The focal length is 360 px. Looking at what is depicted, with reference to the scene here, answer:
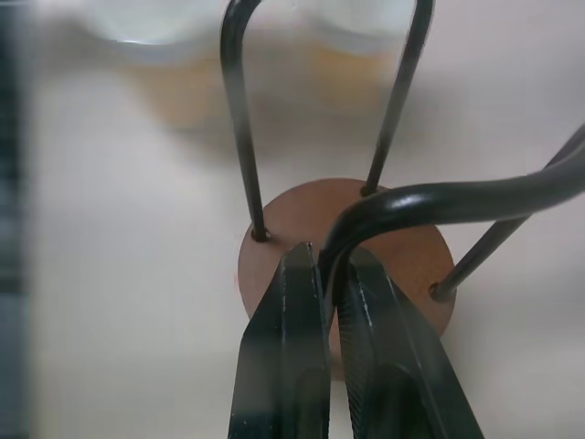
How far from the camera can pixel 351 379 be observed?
0.236 ft

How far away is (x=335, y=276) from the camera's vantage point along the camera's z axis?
78 millimetres

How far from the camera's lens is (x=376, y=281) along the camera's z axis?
7.3 cm

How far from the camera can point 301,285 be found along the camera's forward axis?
7.0 cm

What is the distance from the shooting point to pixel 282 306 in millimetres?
67

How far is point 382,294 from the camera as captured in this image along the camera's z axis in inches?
2.75

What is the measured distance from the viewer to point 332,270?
76 mm

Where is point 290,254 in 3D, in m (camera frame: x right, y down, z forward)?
(0.001, 0.008, 0.080)

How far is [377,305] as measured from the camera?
0.07m

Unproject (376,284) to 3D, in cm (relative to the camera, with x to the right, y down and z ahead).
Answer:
(1.8, 1.3, 7.2)

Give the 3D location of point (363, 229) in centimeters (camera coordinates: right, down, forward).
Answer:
(1.4, 0.2, 6.6)

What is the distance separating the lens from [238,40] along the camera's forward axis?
86mm
